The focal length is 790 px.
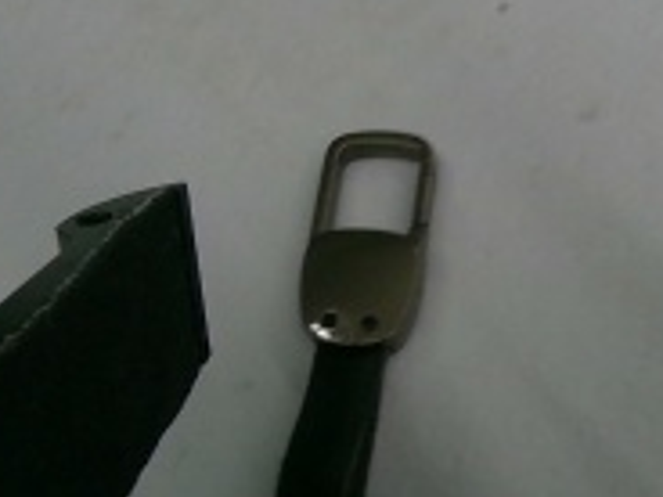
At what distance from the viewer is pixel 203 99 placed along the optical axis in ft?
0.55

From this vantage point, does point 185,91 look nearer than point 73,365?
No

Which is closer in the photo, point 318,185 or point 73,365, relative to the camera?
point 73,365

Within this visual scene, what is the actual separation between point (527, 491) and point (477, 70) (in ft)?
0.27

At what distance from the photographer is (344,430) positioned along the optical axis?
12.7 centimetres

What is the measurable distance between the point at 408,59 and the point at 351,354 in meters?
0.06

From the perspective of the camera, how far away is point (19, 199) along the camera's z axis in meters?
0.17

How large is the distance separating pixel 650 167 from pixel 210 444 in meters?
0.09

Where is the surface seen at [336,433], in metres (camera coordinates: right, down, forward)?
(0.002, 0.029, 0.127)

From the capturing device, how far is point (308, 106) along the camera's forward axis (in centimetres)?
16.1

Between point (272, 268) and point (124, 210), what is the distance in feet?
0.21

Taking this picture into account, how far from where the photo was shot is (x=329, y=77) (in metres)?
0.16

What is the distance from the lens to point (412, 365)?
0.14 metres

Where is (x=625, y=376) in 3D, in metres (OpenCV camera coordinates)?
(0.049, 0.022, 0.126)

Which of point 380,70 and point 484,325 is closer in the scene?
point 484,325

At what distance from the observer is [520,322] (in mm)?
134

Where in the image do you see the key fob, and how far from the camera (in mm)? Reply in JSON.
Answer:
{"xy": [336, 469], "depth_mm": 123}

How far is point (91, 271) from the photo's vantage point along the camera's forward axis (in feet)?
0.25
